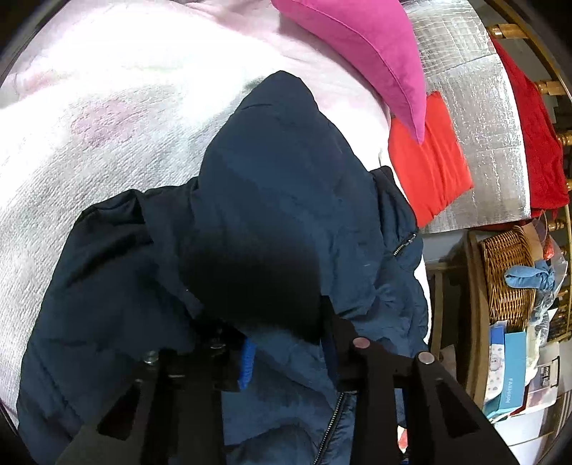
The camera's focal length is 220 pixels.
Query: closer to camera: point (361, 177) or point (325, 204)? Tell me briefly.
Result: Going with point (325, 204).
Query: Point (281, 63) is further than point (190, 197) by how much? Tell me briefly.
Result: Point (281, 63) sits 5.3 inches further back.
Query: the depth at point (122, 223)? Tell me briefly.
Result: Looks like 3.1 inches.
